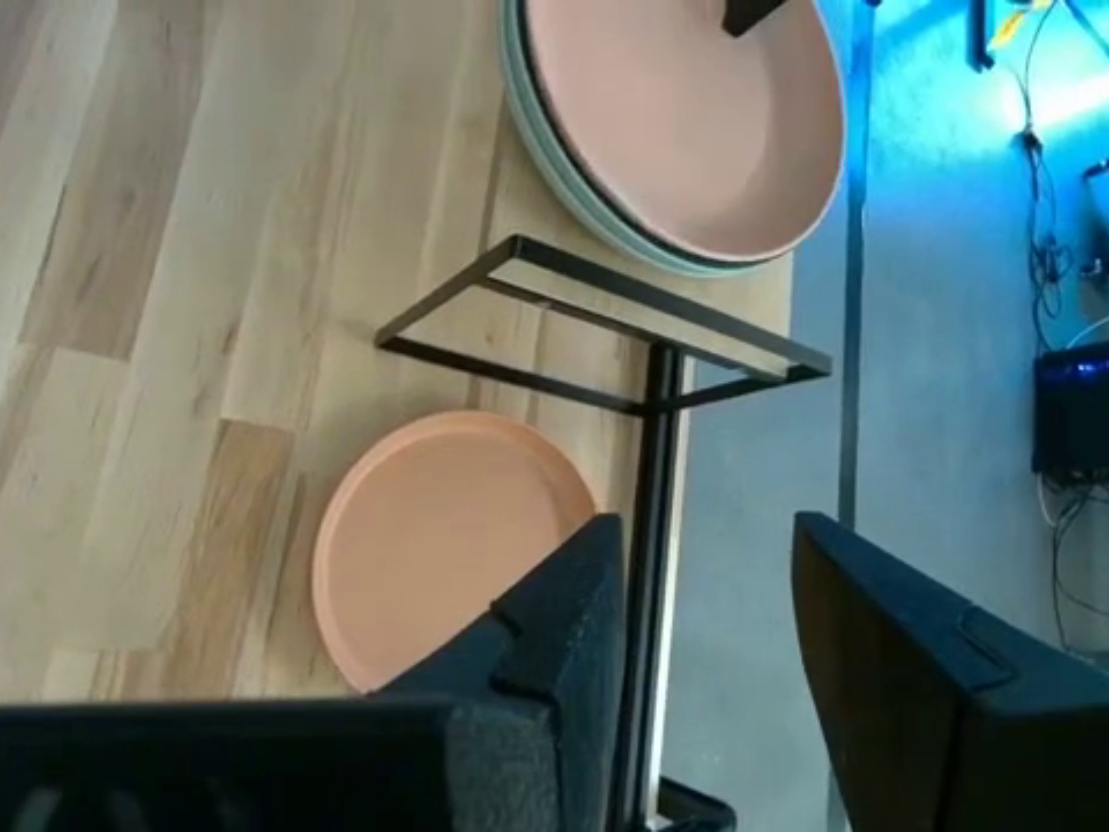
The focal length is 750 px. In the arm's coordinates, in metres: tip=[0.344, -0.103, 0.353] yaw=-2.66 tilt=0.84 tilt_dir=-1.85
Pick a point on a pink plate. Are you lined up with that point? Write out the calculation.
Pink plate: pixel (698, 112)
Spot straight below the gripper: (248, 564)
Offset right in the image ≈ 0.154 m
Offset up in the image ≈ 0.229 m
Image right, in the arm's axes = (cos(yaw), sin(yaw)) = (cos(-2.66), sin(-2.66)) = (-0.886, -0.463)
Image up, in the arm's axes = (-sin(yaw), cos(yaw)) = (0.463, -0.886)
Move = offset right · image right + offset up · image up = 0.154 · (-0.886, -0.463) + 0.229 · (0.463, -0.886) = (-0.030, -0.274) m
Goal = tip + move = (0.344, -0.103) + (-0.030, -0.274) = (0.314, -0.377) m
Length of the move = √((-0.030)² + (-0.274)²) = 0.276 m
Lined up (within 0.02 m)? 0.276 ≥ 0.02, so no
